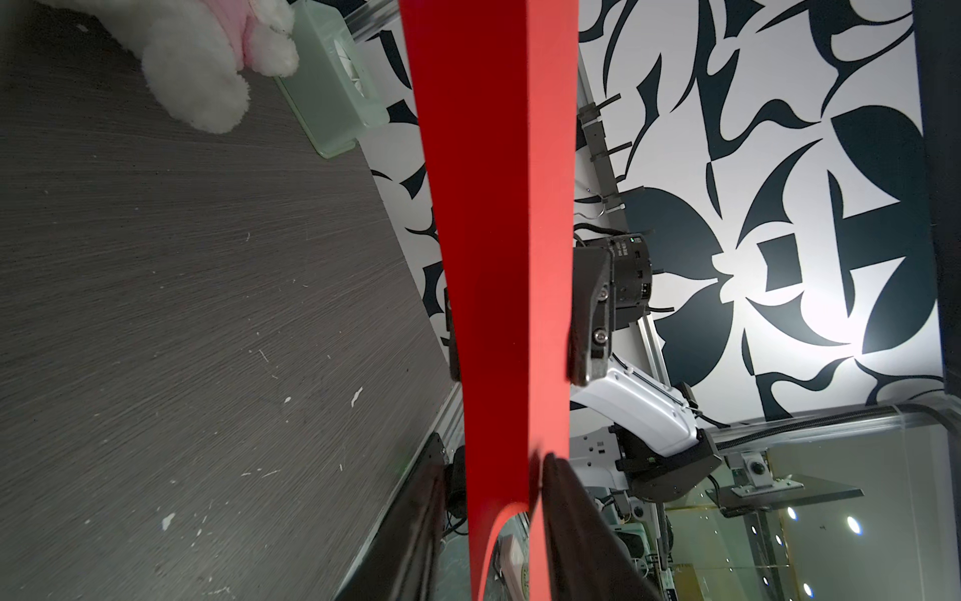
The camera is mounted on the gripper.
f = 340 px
What's the forward offset of the white plush bear from the fingertips along the tool axis? Use cm.
30.2 cm
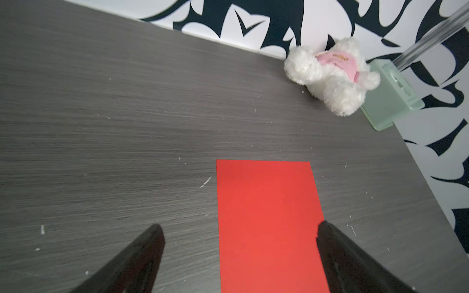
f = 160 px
What's the forward offset of the white plush bear from the fingertips along the tool axis? Use cm.
33.1 cm
